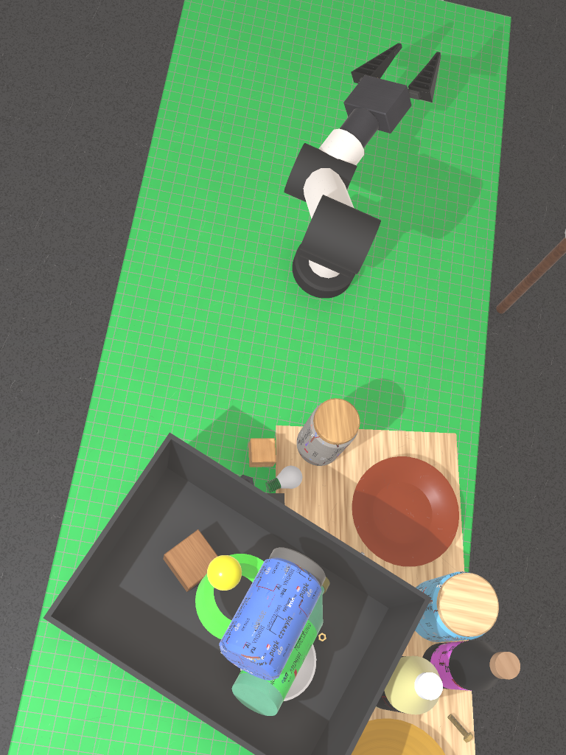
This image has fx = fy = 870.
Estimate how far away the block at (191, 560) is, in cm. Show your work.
Real size ~ 5.8 cm
Edge pixels: (174, 573), (210, 547)
Size in pixels = sqrt((210 - 174)**2 + (573 - 547)**2) = 44 px
Depth = focal length * real size / size in pixels = 870 * 5.8 / 44 = 114.7 cm
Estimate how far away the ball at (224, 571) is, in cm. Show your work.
Real size ~ 4.1 cm
Edge pixels: (224, 555), (224, 590)
Size in pixels = 590 - 555 = 35 px
Depth = focal length * real size / size in pixels = 870 * 4.1 / 35 = 101.9 cm
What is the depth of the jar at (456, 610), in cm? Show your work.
Real size ~ 8.5 cm
Edge pixels: (456, 572), (456, 640)
Size in pixels = 640 - 572 = 68 px
Depth = focal length * real size / size in pixels = 870 * 8.5 / 68 = 108.8 cm
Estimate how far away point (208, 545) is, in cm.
115.8
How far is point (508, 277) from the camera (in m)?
2.508
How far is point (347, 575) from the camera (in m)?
1.190
